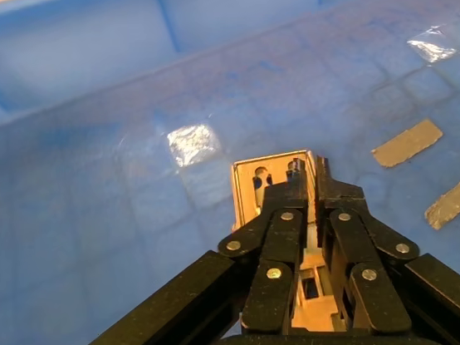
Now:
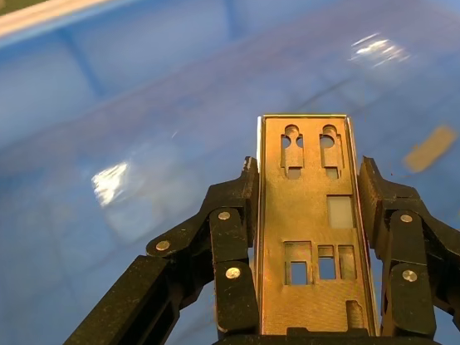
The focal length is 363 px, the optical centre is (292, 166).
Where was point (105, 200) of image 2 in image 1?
[180, 160]
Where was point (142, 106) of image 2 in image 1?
[220, 67]
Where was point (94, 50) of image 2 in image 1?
[179, 2]
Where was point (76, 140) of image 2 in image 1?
[153, 96]
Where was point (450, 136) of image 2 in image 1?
out of view
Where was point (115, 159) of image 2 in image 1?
[191, 119]
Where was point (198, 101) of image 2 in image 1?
[279, 67]
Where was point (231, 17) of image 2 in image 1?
out of view
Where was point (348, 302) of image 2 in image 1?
moved
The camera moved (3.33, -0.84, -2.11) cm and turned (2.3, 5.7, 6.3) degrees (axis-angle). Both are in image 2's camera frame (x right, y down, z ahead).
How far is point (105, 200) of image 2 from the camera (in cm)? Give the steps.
In image 1: (180, 160)
Lens distortion: small
With the camera's turn undone = (180, 160) rotated by (-2.3, -5.7, -6.3) degrees = (140, 189)
Disparity in x = 140 - 105 = 35 px
Pixels from centre = 140 - 292 = -152 px
Depth = (focal length · move right - pixels from centre · move ahead) / disparity = (363 · 3.33 - (-152) · (-2.11)) / 35 = (1208.79 - 320.72) / 35 = 888.07 / 35 = 25.4 cm
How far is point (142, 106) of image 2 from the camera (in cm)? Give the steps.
In image 1: (220, 67)
Lens distortion: small
With the camera's turn undone = (220, 67) rotated by (-2.3, -5.7, -6.3) degrees = (173, 91)
Disparity in x = 173 - 142 = 31 px
Pixels from centre = 173 - 292 = -119 px
Depth = (focal length · move right - pixels from centre · move ahead) / disparity = (363 · 3.33 - (-119) · (-2.11)) / 31 = (1208.79 - 251.09) / 31 = 957.7 / 31 = 30.9 cm
